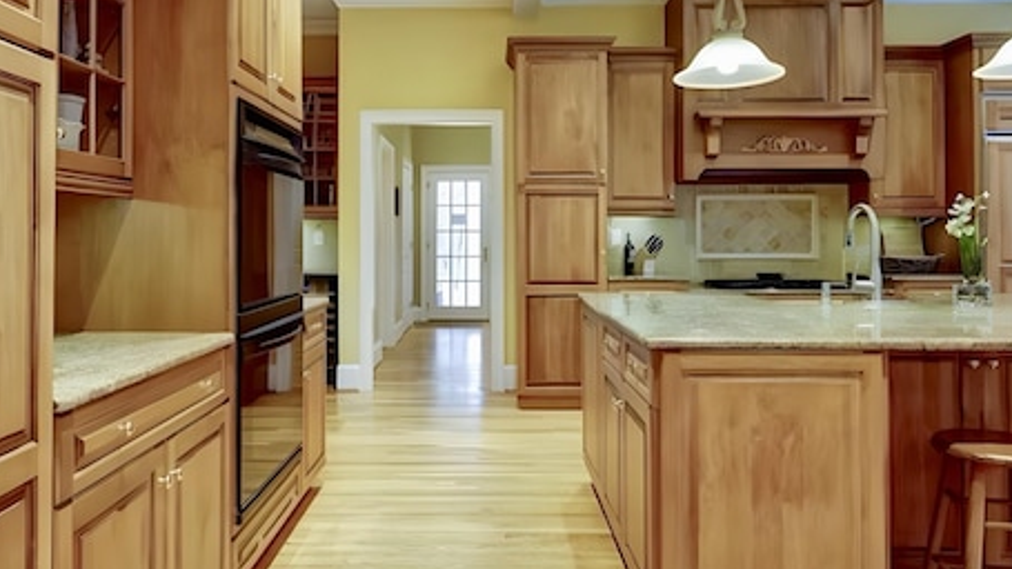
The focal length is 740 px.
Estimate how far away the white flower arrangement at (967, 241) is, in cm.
276.0
